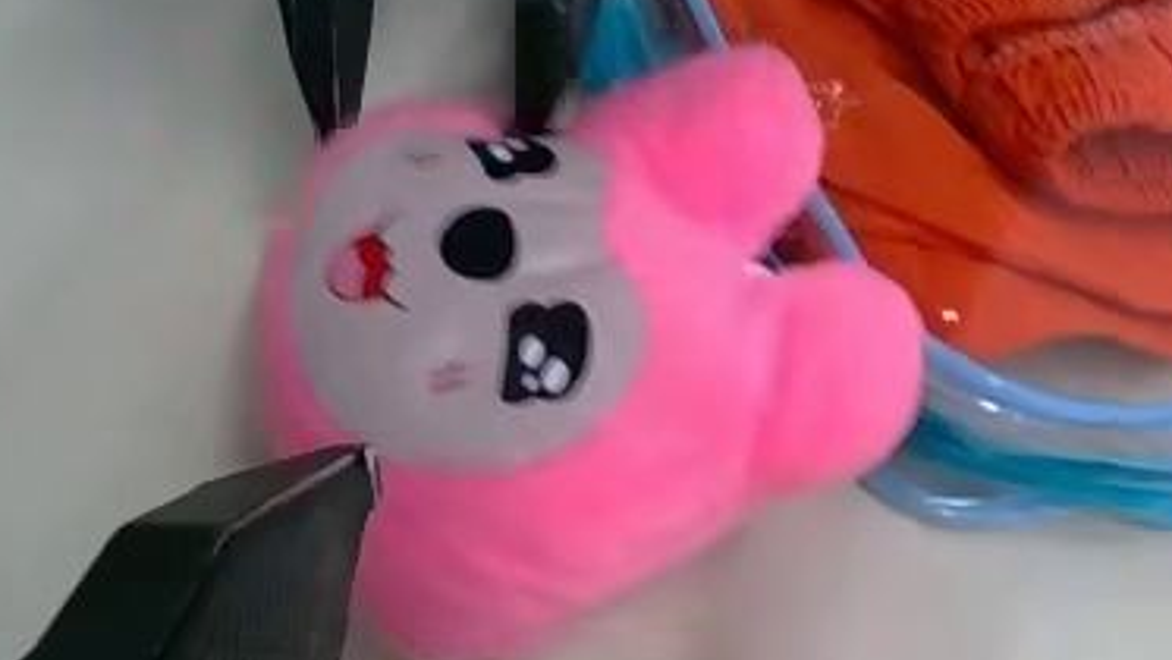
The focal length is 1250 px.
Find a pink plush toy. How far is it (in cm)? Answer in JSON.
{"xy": [567, 356], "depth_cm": 16.5}
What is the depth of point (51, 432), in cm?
20.3
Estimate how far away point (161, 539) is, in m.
0.07
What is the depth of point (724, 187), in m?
0.18
